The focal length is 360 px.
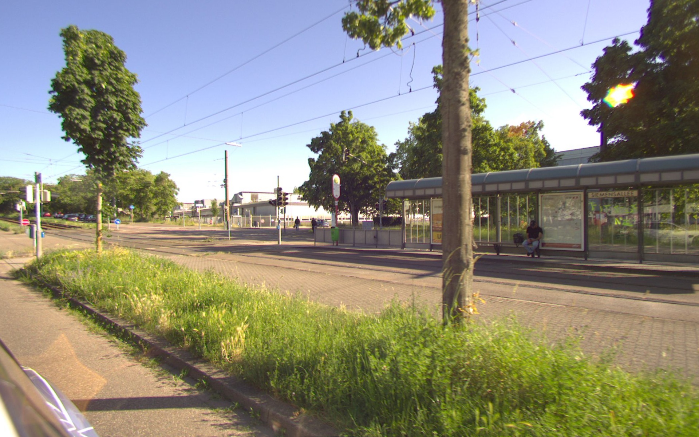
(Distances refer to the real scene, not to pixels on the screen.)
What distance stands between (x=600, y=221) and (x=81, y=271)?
46.9ft

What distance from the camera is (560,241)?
39.7ft

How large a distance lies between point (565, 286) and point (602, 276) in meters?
2.18

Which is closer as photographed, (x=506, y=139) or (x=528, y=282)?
(x=528, y=282)

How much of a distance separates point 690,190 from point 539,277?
5568 millimetres

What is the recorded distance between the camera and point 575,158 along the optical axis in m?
45.6

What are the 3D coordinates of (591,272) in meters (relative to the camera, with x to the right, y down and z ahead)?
(6.44, 1.41, 9.44)

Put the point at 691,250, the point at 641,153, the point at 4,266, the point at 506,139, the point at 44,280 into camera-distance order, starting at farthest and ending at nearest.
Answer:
the point at 506,139
the point at 641,153
the point at 4,266
the point at 691,250
the point at 44,280

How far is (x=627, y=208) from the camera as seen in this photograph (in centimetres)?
1098

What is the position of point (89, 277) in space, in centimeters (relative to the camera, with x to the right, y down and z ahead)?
(-538, 123, 766)

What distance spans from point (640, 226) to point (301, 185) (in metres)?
33.4

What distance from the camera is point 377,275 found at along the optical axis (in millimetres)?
9578

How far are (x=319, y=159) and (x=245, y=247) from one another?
2695 centimetres

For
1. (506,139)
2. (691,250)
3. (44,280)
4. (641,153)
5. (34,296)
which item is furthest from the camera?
(506,139)

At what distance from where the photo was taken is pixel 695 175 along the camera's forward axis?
29.6ft

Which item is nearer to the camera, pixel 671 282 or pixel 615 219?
pixel 671 282

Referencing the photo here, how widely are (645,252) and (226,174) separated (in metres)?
48.0

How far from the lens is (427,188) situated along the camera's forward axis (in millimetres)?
13904

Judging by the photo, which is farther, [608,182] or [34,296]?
[608,182]

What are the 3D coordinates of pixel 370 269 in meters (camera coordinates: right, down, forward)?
(0.79, 1.50, 10.69)

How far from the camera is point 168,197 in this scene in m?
71.1

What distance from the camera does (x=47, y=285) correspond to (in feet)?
27.5

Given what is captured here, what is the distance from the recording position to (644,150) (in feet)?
69.7
